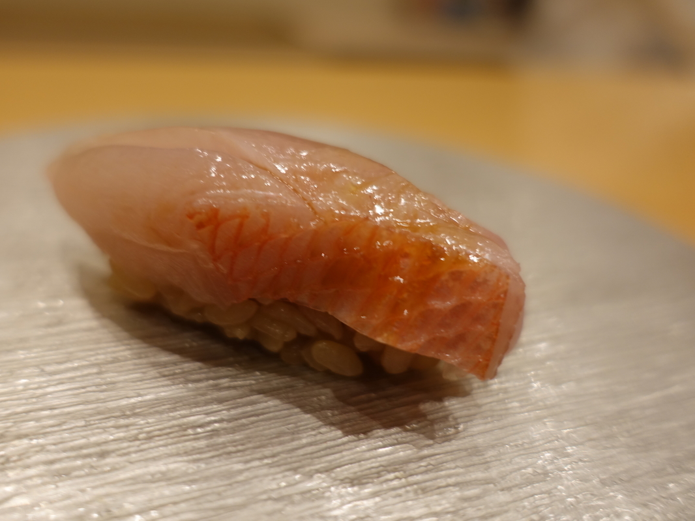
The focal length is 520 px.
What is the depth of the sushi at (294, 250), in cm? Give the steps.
Endpoints: (51, 166), (523, 298)
Actual span ≈ 8.7 cm
Apparent span = √((523 - 51)² + (298 - 166)²) = 490 px
Depth = focal length · actual span / apparent span = 520 · 8.7 / 490 = 9.2 cm
